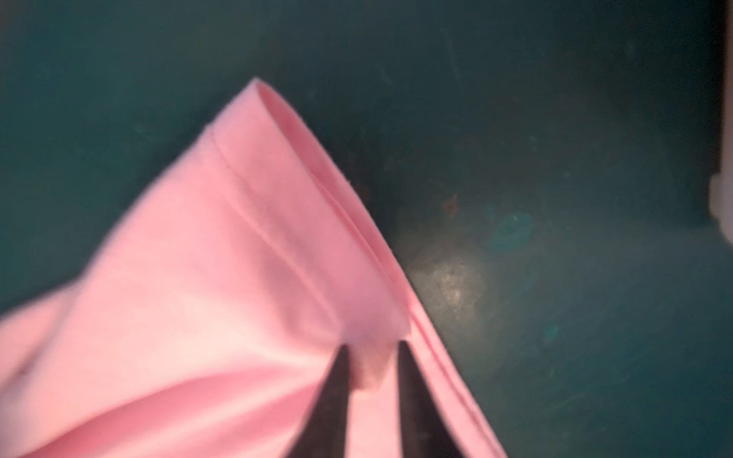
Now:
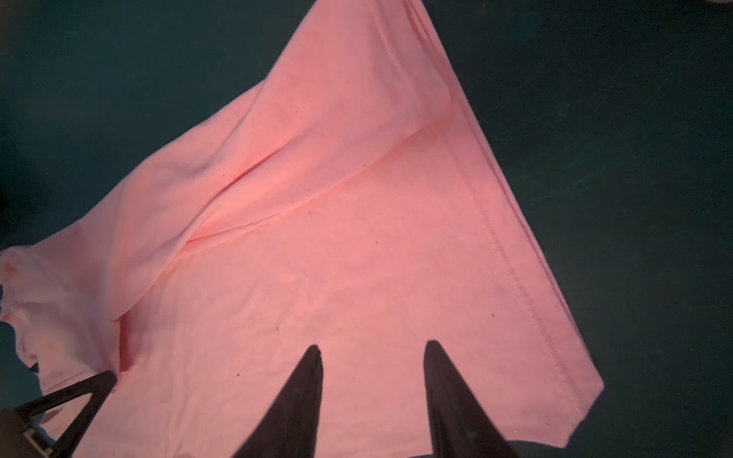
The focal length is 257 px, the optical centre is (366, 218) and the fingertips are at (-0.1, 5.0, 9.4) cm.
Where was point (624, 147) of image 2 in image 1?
[610, 371]
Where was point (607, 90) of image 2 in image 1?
[601, 313]
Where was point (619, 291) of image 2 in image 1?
out of view
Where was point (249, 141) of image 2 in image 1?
[59, 393]
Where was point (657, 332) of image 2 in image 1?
out of view
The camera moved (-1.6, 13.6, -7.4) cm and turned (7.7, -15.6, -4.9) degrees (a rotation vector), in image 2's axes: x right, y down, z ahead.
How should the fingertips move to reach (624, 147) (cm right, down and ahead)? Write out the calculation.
In image 1: (610, 371)
Lens distortion: small
With the camera's turn undone = (610, 371) rotated by (-7.7, 15.6, 4.9) degrees = (825, 546)
Shift in y = 546 − 147 = 399 px
Pixels from centre = 546 − 218 = 328 px
Depth = (focal length × move down − pixels from centre × move ahead) ÷ shift = (257 × 13.6 − 328 × (-7.4)) ÷ 399 = (3495.2 − (-2427.2)) ÷ 399 = 5922.4 ÷ 399 = 14.8 cm
Right of the camera ≈ 14.9 cm
Down from the camera ≈ -3.8 cm
From the fingertips = (right, down, depth) − fingertips = (14.9, -3.8, 14.8) − (-0.1, 5.0, 9.4) = (15.0, -8.8, 5.4) cm
Would the fingertips close on that exact spot? no
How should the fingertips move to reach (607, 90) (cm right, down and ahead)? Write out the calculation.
In image 1: (601, 313)
Lens distortion: small
With the camera's turn undone = (601, 313) rotated by (-7.7, 15.6, 4.9) degrees = (795, 440)
Shift in y = 440 − 90 = 350 px
Pixels from centre = 440 − 218 = 222 px
Depth = (focal length × move down − pixels from centre × move ahead) ÷ shift = (257 × 13.6 − 222 × (-7.4)) ÷ 350 = (3495.2 − (-1642.8)) ÷ 350 = 5138 ÷ 350 = 14.7 cm
Right of the camera ≈ 13.8 cm
Down from the camera ≈ -6.9 cm
From the fingertips = (right, down, depth) − fingertips = (13.8, -6.9, 14.7) − (-0.1, 5.0, 9.4) = (13.9, -11.9, 5.3) cm
Would the fingertips close on that exact spot? no
